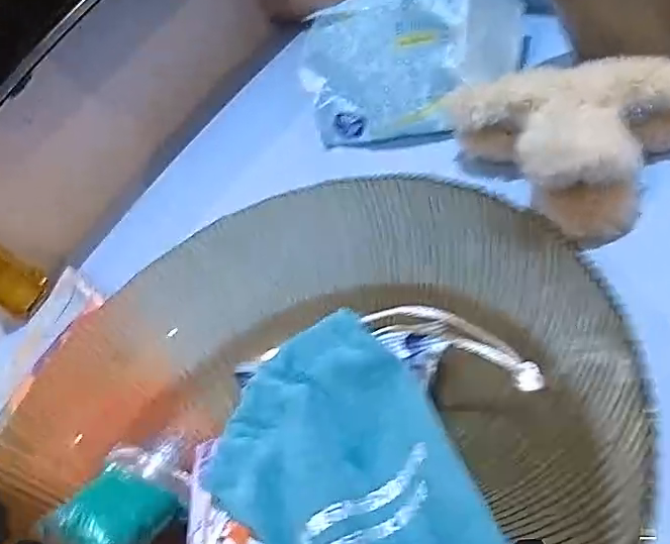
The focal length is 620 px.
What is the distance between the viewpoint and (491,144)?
12.61 inches

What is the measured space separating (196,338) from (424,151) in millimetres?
173

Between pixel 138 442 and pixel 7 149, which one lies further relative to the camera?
pixel 7 149

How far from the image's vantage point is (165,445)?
0.29 metres

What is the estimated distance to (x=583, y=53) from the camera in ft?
0.99

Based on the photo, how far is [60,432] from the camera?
0.28 meters

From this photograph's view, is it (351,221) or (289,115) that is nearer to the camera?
(351,221)

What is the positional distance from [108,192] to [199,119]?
0.12 m

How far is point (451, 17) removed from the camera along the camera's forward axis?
33.0cm

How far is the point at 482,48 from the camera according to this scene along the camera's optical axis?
0.34m

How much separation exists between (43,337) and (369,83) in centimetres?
35.5

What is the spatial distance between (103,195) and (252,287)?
348mm

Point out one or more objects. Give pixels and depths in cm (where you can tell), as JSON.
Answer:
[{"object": "teal drawstring pouch", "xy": [349, 531]}, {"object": "fluffy beige toy", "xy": [570, 118], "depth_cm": 25.4}, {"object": "ribbed amber glass plate", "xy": [570, 310]}, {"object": "teal packet", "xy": [110, 518], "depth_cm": 23.0}]

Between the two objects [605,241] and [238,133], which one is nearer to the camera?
[605,241]

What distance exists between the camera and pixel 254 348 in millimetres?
308

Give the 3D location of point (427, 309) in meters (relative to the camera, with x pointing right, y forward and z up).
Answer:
(0.039, 0.258, -0.015)

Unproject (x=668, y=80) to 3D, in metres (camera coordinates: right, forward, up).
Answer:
(0.156, 0.253, 0.095)

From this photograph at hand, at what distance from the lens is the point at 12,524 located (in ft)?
0.80
